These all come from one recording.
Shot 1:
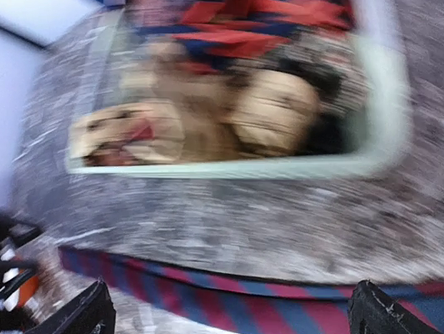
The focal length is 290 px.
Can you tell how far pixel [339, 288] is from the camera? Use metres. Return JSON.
{"result_m": 0.189}

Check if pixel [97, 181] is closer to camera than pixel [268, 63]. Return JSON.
{"result": false}

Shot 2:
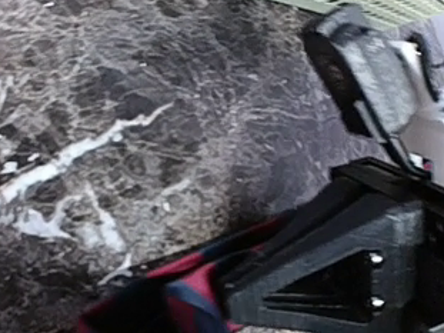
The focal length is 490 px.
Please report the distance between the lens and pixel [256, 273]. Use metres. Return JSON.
{"result_m": 0.195}

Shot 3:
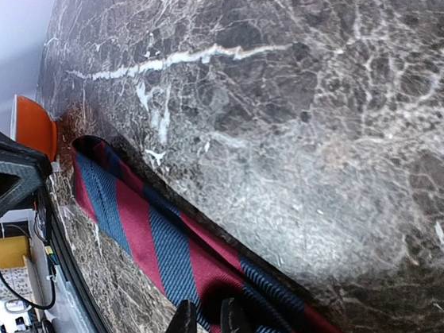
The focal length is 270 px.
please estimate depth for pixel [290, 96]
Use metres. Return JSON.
{"result_m": 0.080}

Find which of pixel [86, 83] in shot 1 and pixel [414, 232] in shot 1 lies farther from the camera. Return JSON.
{"result": "pixel [86, 83] in shot 1"}

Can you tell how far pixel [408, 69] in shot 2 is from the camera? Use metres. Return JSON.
{"result_m": 0.182}

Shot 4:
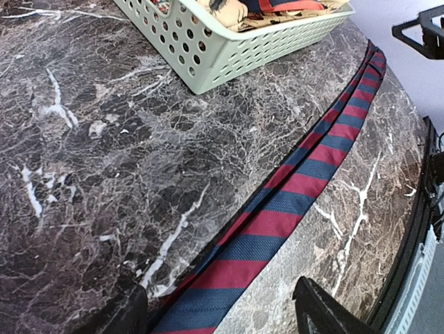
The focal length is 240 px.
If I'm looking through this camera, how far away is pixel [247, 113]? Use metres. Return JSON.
{"result_m": 0.222}

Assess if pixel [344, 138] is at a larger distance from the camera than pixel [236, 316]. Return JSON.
{"result": true}

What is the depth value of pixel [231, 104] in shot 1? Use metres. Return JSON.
{"result_m": 0.202}

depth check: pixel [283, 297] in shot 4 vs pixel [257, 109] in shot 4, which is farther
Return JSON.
{"result": "pixel [257, 109] in shot 4"}

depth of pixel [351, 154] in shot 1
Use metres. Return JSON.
{"result_m": 0.199}

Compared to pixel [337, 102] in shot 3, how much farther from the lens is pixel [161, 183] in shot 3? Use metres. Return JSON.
{"result_m": 0.059}

